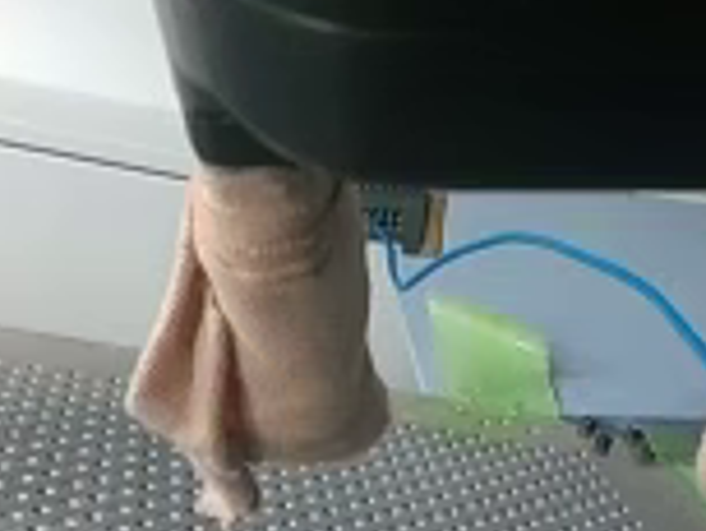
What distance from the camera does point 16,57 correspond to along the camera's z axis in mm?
1330

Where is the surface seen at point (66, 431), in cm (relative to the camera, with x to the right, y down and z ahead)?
(-13.2, 7.7, 66.4)

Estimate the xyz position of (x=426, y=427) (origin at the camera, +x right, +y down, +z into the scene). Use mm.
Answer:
(41, 90, 781)

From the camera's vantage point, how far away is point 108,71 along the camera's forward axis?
4.399ft

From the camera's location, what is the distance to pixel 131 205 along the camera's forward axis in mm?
1226

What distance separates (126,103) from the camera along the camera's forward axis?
53.13 inches

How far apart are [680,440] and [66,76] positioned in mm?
729

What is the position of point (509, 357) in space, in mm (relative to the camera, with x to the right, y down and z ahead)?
(99, 58, 877)

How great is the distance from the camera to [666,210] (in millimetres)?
1255

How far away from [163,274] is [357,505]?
627 millimetres

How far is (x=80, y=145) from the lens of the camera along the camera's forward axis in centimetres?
121.6

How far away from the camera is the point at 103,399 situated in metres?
0.717

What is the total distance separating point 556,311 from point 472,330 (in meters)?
0.160

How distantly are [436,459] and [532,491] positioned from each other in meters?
0.054

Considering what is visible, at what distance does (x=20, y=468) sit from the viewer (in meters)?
0.611

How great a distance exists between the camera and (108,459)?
2.094ft
